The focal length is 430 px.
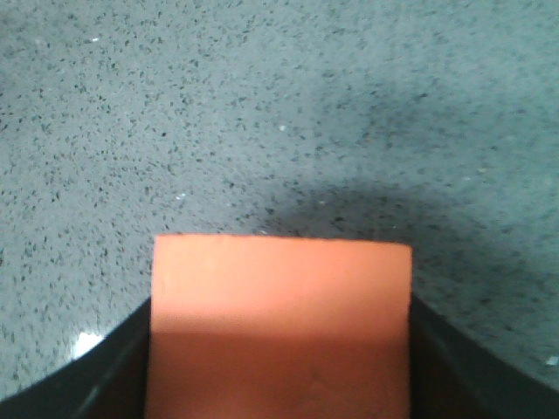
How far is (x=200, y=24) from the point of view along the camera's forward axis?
0.728 feet

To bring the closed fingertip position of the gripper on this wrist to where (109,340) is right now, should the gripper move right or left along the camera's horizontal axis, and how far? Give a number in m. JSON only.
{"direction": "left", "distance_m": 0.036}

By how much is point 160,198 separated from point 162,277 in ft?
0.38

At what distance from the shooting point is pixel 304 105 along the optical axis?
0.21m

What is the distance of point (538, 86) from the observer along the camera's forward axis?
0.20 meters

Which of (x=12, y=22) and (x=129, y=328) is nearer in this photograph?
(x=129, y=328)

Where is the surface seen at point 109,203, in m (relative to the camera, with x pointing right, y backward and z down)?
(-0.081, -0.210, 0.002)

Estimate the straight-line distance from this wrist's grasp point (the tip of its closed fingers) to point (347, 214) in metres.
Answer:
0.09

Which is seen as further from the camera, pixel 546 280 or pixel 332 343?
pixel 546 280

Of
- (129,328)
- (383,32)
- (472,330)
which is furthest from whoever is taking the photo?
(383,32)

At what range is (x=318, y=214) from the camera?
0.20m

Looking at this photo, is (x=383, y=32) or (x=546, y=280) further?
(x=383, y=32)

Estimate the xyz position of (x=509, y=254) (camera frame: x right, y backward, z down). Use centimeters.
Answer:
(10.4, -19.3, 2.5)

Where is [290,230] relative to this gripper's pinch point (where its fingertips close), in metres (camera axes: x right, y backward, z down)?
(0.003, -0.085, -0.017)

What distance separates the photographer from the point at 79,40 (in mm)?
225

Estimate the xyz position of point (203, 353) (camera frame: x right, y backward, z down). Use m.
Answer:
(-0.016, -0.096, 0.034)

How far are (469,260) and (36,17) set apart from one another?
0.818 ft

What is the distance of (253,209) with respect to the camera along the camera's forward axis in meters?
0.20

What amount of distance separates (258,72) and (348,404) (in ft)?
0.54

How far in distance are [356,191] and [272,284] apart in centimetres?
11.4

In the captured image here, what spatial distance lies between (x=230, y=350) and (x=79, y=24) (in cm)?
20.3

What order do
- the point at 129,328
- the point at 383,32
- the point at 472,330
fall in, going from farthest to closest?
the point at 383,32, the point at 472,330, the point at 129,328

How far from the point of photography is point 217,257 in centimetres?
9.9

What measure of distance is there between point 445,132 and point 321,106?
0.06 meters

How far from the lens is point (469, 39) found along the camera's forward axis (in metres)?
0.21

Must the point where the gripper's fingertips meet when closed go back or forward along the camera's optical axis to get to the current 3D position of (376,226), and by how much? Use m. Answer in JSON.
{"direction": "forward", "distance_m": 0.083}

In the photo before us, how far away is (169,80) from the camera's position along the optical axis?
218mm
